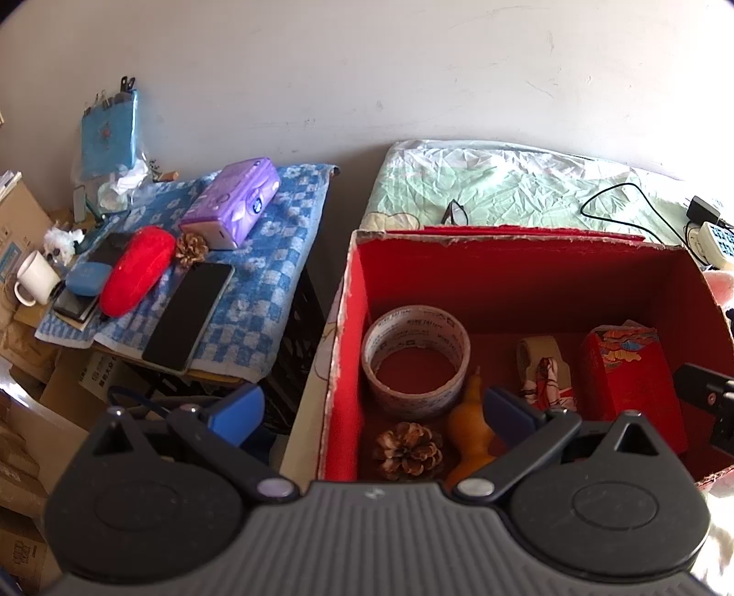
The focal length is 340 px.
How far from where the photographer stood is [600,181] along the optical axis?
47.6 cm

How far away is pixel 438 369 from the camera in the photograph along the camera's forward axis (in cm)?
30.3

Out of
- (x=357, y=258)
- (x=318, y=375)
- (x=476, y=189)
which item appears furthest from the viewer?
(x=476, y=189)

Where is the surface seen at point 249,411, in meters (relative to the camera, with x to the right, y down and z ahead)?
(-0.049, 0.040, 0.119)

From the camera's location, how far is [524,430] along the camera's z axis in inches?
3.95

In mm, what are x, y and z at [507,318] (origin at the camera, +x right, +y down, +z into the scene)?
(119, 12, 298)

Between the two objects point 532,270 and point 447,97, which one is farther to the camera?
point 447,97

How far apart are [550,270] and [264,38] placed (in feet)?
1.98

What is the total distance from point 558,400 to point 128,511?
266 millimetres

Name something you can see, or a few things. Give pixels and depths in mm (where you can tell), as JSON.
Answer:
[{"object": "blue checked cloth", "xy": [275, 275], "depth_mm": 416}, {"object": "red case", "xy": [138, 271], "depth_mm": 384}, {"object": "yellow gourd", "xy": [473, 427], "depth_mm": 234}, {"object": "white mug", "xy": [35, 278]}, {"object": "red cardboard box", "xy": [353, 321]}, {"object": "red gift packet", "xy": [633, 385], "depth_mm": 228}]

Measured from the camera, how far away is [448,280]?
0.866ft

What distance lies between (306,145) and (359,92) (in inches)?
6.40

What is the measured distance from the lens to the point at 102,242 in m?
0.53

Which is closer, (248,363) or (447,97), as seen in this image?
(248,363)

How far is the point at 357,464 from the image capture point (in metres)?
0.23

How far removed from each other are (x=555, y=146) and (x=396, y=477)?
0.61 metres

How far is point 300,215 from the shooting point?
19.11 inches

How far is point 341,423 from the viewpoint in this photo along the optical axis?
0.18m
